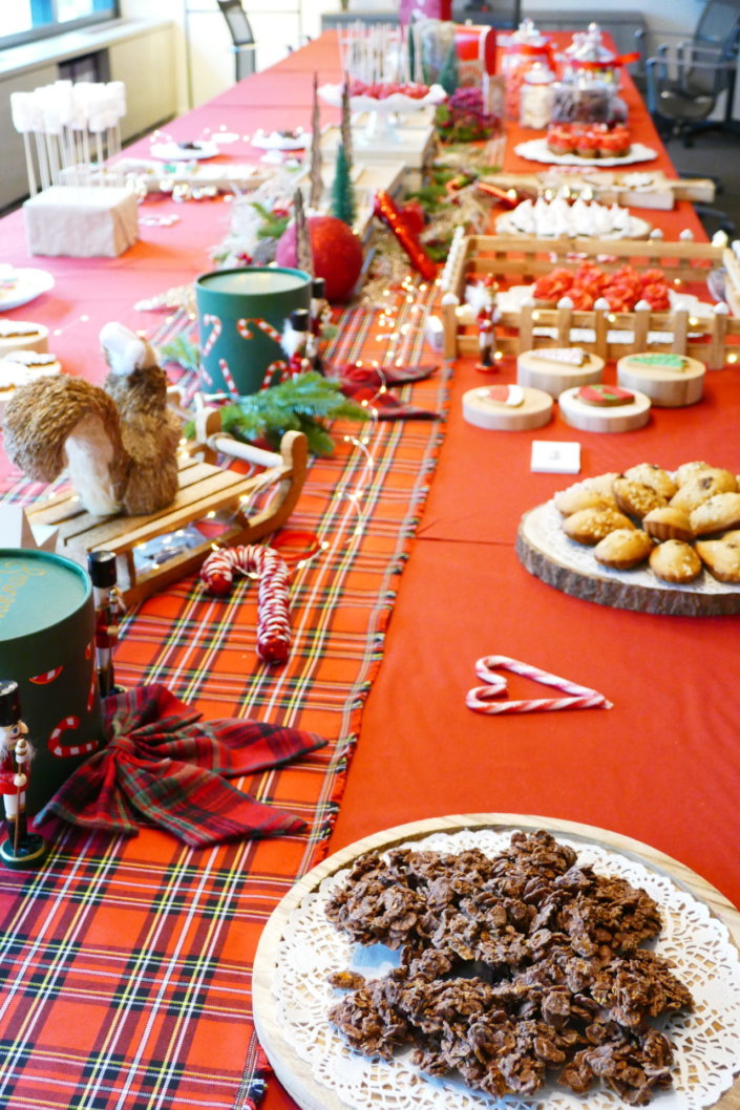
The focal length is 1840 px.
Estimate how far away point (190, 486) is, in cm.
206.1
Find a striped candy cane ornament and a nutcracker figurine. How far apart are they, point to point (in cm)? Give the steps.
Striped candy cane ornament: pixel (528, 704), depth: about 185.6 cm
Nutcracker figurine: pixel (106, 616), depth: about 176.3 cm
Gap in the image plane: about 42.2 cm
Depth gap = 185.6 - 176.3 = 9.3 cm
Distance = sqrt(gap in the image plane^2 + depth gap^2) = sqrt(42.2^2 + 9.3^2) = 43.2 cm
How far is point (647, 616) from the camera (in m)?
1.978
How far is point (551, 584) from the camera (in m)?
2.020
